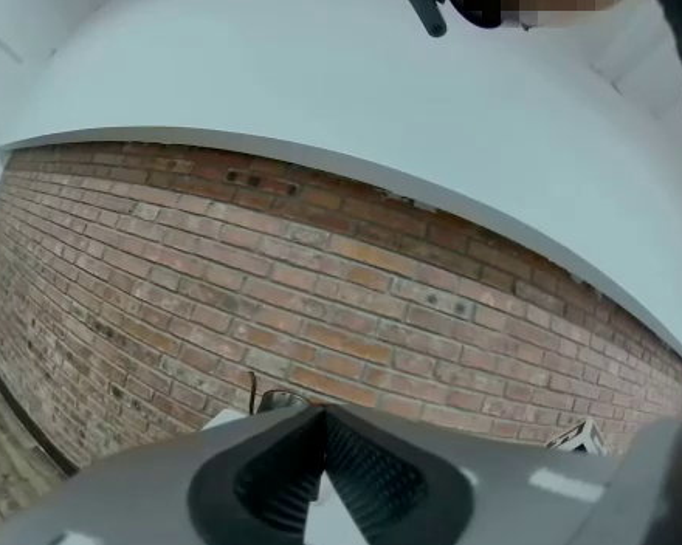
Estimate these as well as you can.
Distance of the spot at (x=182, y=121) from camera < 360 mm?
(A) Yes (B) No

B

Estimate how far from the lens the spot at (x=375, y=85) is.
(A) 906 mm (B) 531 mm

B

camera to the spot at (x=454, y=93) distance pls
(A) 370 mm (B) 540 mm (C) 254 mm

B

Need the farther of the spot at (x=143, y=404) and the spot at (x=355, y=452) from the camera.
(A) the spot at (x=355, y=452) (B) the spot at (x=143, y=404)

B

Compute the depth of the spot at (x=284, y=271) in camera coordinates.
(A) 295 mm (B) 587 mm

B

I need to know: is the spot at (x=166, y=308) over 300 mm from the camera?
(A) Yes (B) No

A

